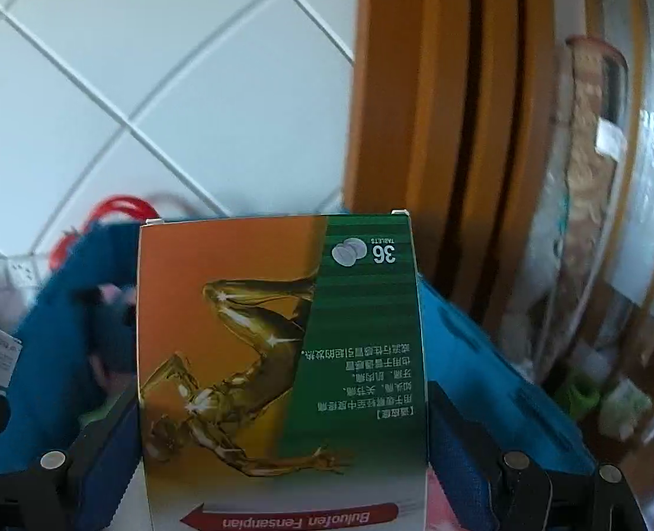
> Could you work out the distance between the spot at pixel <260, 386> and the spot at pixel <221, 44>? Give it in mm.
about 698 mm
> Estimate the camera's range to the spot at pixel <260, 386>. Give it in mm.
about 95 mm
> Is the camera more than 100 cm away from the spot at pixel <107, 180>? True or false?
false
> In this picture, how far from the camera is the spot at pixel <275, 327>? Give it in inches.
about 3.9 in
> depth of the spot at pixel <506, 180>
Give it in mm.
about 803 mm
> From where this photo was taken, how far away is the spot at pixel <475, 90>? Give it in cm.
about 67.7 cm
